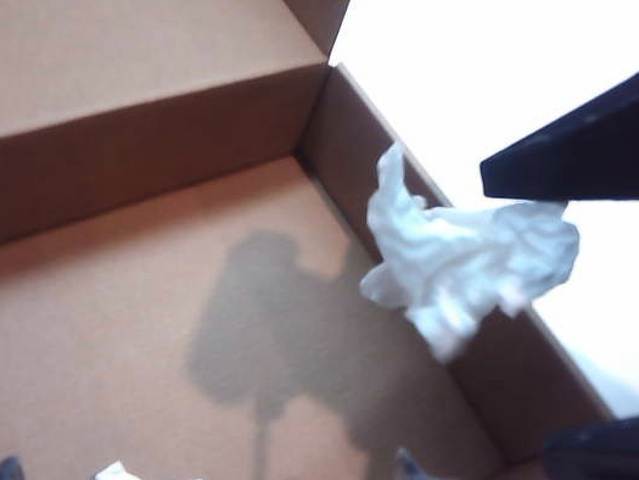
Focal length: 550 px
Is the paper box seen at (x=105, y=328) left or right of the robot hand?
For the paper box seen at (x=105, y=328), it's left.

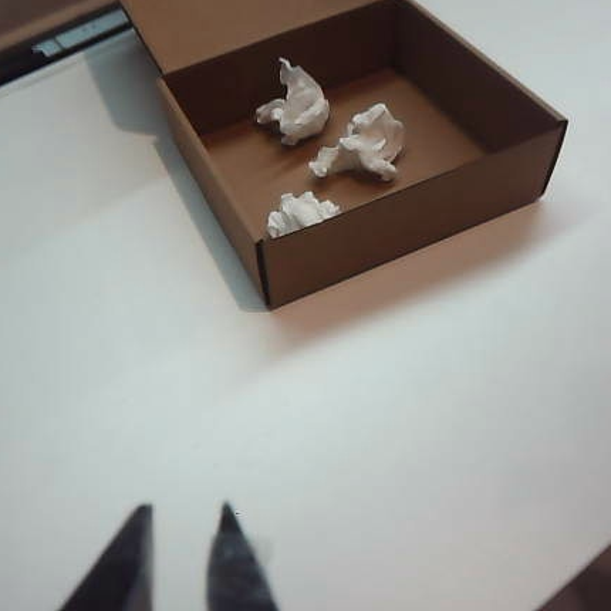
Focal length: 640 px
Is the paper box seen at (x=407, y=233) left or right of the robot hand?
For the paper box seen at (x=407, y=233), it's right.

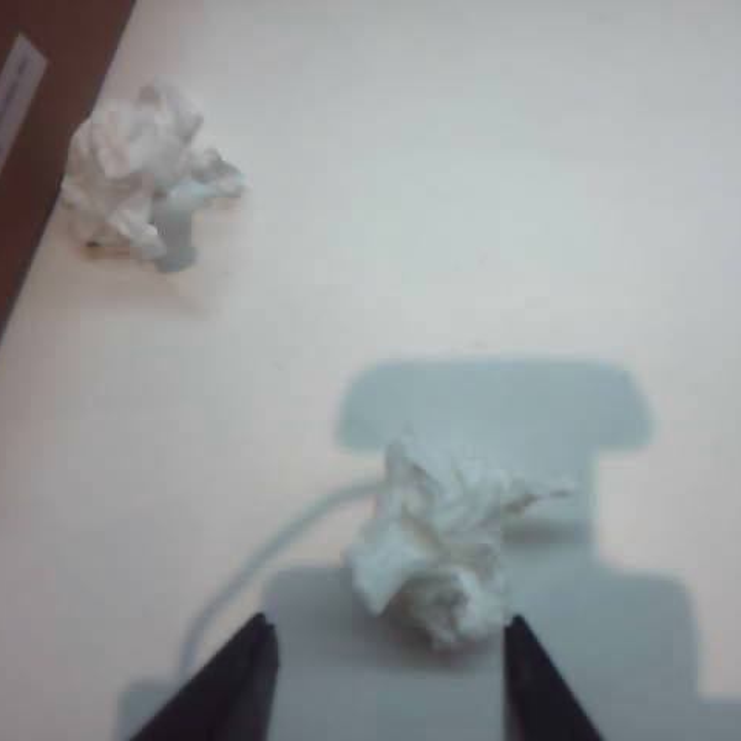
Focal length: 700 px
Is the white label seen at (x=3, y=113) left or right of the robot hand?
For the white label seen at (x=3, y=113), it's left.

